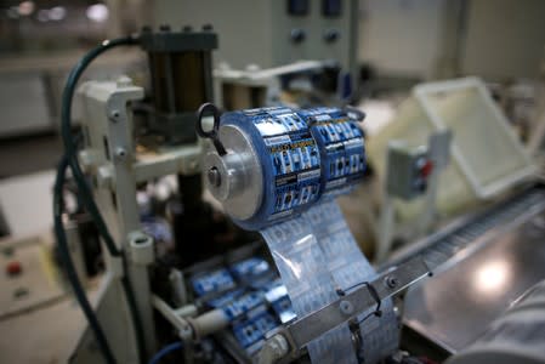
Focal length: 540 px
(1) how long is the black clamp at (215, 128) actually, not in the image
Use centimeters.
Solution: 7.6 centimeters.
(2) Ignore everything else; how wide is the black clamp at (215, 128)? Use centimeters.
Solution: 3.3 centimeters.
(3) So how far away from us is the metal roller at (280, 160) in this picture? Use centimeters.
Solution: 74.6 centimeters.
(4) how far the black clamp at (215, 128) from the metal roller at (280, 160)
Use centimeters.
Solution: 11.2 centimeters.
